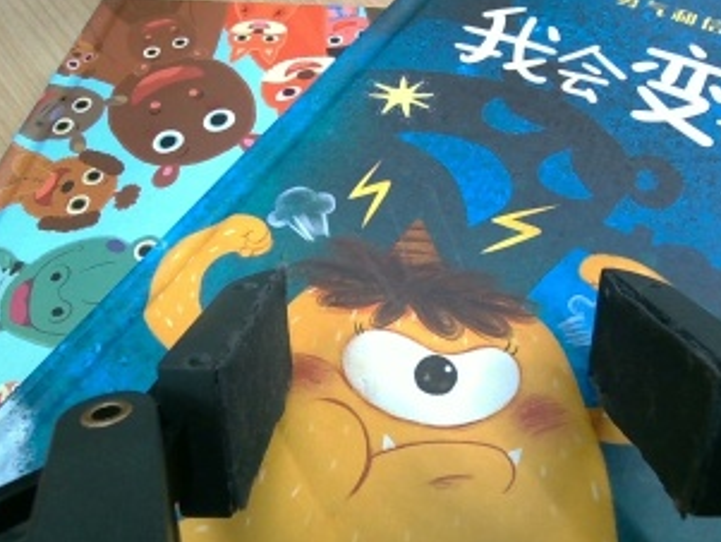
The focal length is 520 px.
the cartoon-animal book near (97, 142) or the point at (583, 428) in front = point at (583, 428)
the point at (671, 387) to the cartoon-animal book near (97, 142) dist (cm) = 15.7
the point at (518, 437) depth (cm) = 9.6
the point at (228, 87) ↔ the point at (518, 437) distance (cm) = 13.3
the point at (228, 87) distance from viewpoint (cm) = 16.6
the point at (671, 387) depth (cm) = 6.7
